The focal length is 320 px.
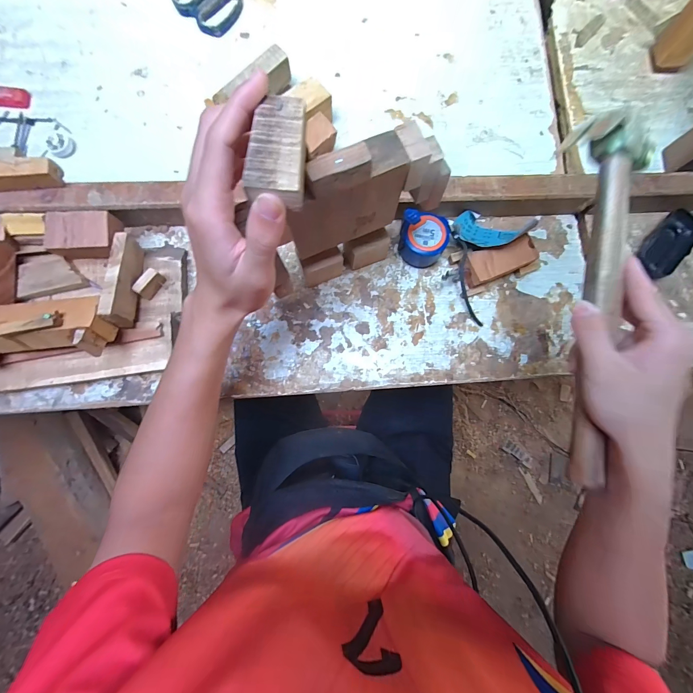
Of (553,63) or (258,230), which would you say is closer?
(258,230)

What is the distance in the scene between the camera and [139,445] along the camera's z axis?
313 millimetres

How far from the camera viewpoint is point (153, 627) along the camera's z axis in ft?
0.82

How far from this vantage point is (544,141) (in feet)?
1.62

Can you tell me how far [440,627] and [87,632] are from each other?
0.28 meters

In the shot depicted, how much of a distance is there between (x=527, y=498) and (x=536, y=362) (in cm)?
93.1

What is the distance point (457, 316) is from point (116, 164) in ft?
1.67

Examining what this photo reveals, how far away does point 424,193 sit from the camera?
1.064 ft

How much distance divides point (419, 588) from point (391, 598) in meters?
0.04

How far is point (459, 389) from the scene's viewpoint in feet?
3.89

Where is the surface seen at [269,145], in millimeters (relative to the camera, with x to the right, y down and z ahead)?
(-45, -119, 195)

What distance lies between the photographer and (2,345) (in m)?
0.36

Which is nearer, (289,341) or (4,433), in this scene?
(289,341)

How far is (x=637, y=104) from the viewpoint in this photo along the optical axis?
1.715ft

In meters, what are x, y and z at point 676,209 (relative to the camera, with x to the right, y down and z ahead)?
(0.484, -0.200, 0.468)

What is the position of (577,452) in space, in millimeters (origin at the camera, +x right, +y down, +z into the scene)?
(213, 98, 290)

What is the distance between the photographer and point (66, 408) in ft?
1.32

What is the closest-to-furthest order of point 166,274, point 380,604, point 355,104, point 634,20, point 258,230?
point 258,230 < point 380,604 < point 166,274 < point 355,104 < point 634,20

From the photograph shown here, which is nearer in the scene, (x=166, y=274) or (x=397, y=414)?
(x=166, y=274)

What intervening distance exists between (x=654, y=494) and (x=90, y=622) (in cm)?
45.1

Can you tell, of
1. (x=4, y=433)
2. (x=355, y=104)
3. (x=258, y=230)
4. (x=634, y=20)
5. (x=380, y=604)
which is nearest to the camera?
(x=258, y=230)

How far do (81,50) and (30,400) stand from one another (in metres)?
0.48

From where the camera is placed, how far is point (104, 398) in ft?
1.31
